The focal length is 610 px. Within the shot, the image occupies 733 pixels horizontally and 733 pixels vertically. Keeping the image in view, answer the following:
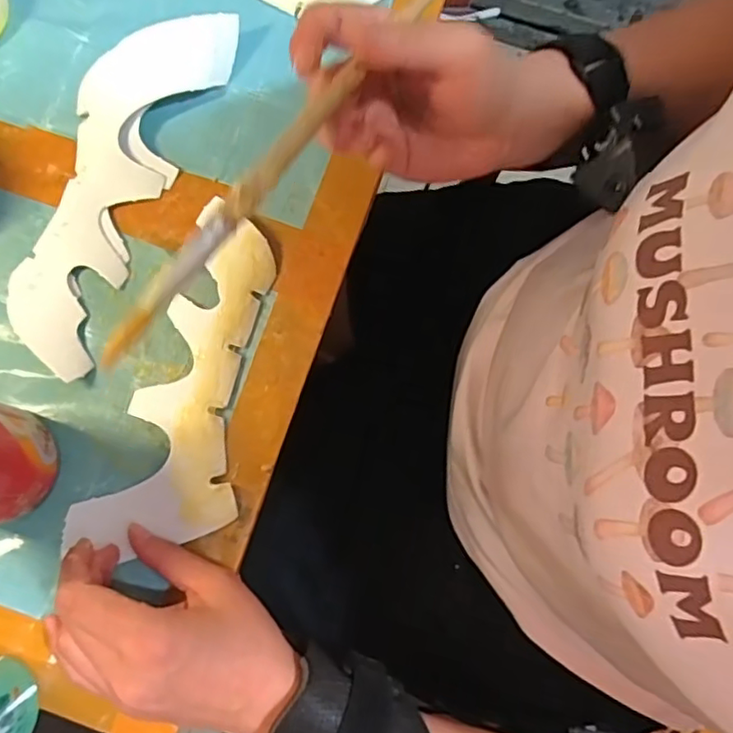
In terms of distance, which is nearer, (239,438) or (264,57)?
(239,438)

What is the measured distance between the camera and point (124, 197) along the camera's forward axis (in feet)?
1.170

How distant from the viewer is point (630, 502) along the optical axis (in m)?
0.247

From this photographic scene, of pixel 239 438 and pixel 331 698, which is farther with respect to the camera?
pixel 239 438

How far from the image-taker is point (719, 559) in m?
0.221

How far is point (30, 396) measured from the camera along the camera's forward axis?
328 mm

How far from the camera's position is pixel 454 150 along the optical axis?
0.326 m

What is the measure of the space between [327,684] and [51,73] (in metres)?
0.396

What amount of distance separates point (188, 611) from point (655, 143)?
315mm

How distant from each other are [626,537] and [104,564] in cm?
24.8

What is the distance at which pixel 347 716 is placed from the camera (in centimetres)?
30.0

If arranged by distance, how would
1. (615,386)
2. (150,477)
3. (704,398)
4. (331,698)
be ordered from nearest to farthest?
(704,398) → (615,386) → (331,698) → (150,477)

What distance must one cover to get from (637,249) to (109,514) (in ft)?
0.946

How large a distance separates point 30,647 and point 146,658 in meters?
0.099

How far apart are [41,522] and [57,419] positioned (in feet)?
0.193

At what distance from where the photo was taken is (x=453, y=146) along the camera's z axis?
0.325 metres

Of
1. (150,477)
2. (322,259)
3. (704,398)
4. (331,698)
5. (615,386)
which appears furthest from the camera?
(322,259)

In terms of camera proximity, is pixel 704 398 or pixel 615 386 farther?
pixel 615 386

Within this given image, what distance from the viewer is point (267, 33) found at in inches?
15.61

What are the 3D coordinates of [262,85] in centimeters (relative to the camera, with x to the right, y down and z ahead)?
(-6.9, -18.0, 39.0)

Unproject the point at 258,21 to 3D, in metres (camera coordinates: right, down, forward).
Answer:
(-0.073, -0.225, 0.399)

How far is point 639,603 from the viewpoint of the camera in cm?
24.6

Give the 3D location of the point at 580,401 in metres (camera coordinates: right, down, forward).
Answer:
(0.094, 0.016, 0.296)
